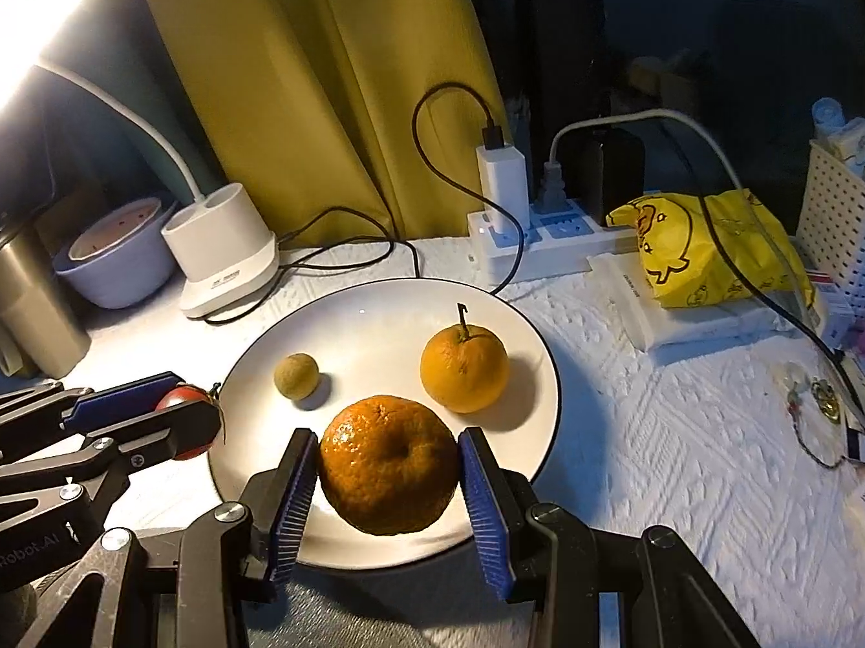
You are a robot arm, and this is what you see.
**Question:** Which way, right or left, should the small greenish-brown round fruit near (296, 375) be shifted to be centred horizontally in the image?
a) left
b) right
**Answer:** b)

**Question:** Look at the white plate near (380, 324): is the yellow duck bag near (691, 260) to its left or its right in the photo?
a) left
b) right
**Answer:** b)

**Question:** Measured from the camera's view, what's the offset of the dark orange mandarin near (386, 465) from the small greenish-brown round fruit near (296, 375) in left/right, up/down and forward/back?
a) 5 centimetres to the left; 1 centimetre down; 11 centimetres back
b) 5 centimetres to the right; 1 centimetre down; 11 centimetres back
**Answer:** b)

**Question:** Left or right: which way does the power strip travel to reach the small greenish-brown round fruit near (296, 375) in this shot?
a) right
b) left
**Answer:** b)

